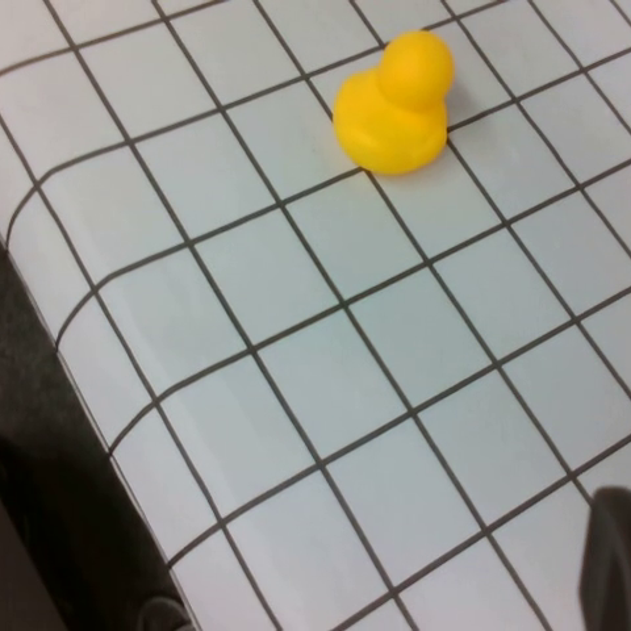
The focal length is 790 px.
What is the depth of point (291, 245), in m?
0.304
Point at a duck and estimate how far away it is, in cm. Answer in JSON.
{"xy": [395, 99], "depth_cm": 30.4}
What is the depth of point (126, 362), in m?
0.282
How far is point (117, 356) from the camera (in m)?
0.284
